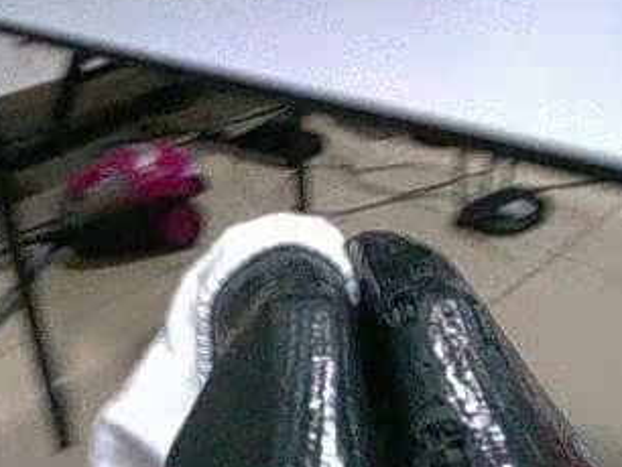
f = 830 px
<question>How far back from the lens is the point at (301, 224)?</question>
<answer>About 0.104 m</answer>
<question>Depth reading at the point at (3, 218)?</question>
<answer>About 0.992 m</answer>
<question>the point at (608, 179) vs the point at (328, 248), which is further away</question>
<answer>The point at (608, 179)</answer>
